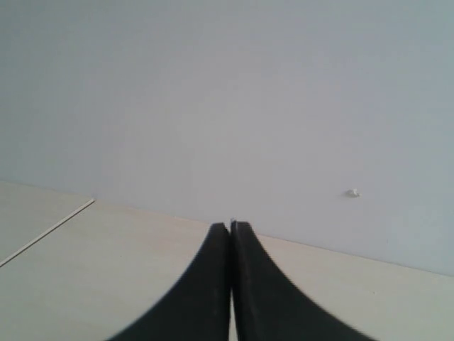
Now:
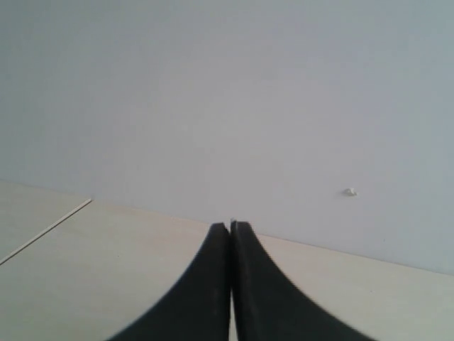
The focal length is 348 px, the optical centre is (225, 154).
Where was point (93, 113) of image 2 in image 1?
[94, 114]
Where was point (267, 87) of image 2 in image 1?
[268, 88]
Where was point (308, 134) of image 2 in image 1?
[310, 135]
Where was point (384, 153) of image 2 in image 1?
[386, 155]
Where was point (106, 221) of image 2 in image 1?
[108, 222]
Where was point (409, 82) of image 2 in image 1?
[412, 83]
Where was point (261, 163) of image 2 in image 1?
[262, 164]
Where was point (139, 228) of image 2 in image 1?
[140, 229]
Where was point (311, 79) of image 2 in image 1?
[313, 81]
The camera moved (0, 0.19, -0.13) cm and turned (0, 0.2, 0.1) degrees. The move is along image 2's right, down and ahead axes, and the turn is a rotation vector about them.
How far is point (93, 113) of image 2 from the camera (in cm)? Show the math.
In image 1: (94, 114)
Lens distortion: small
With the camera's turn undone = (94, 114) rotated by (0, -0.2, -0.1) degrees = (93, 114)
Disparity in y = 114 - 113 = 1 px, too small to triangulate
Estimated depth ~ 71.7 cm
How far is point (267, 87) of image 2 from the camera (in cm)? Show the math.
In image 1: (268, 88)
Lens distortion: small
With the camera's turn undone = (268, 88) rotated by (0, -0.2, -0.1) degrees = (267, 88)
Disparity in y = 88 - 87 = 1 px, too small to triangulate
Estimated depth ~ 63.4 cm
